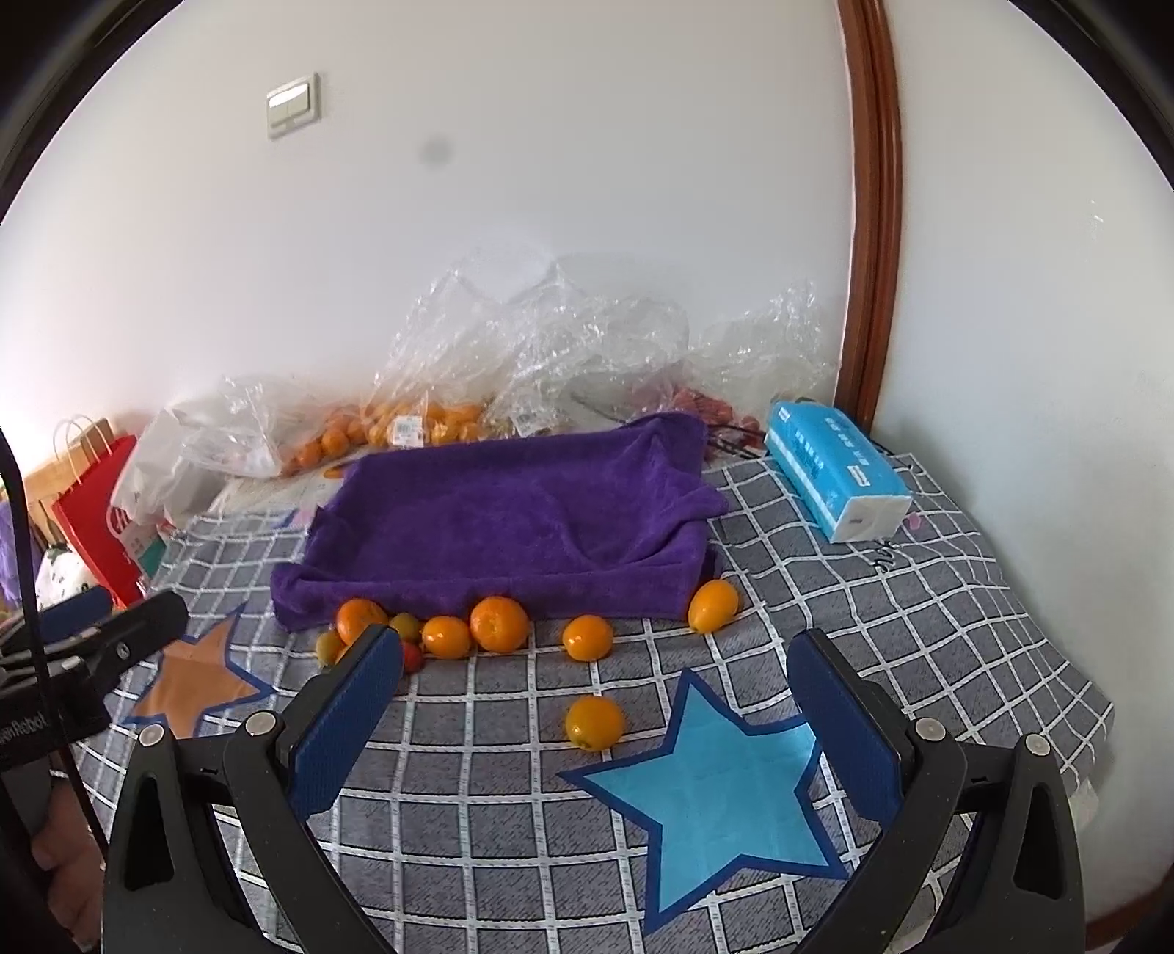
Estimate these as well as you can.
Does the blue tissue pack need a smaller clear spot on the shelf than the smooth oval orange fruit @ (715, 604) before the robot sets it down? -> No
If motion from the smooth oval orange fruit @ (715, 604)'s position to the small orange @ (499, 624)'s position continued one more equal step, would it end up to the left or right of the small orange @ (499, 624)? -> Left
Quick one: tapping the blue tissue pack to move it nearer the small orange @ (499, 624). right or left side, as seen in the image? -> Right
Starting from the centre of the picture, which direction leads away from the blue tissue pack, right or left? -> Left
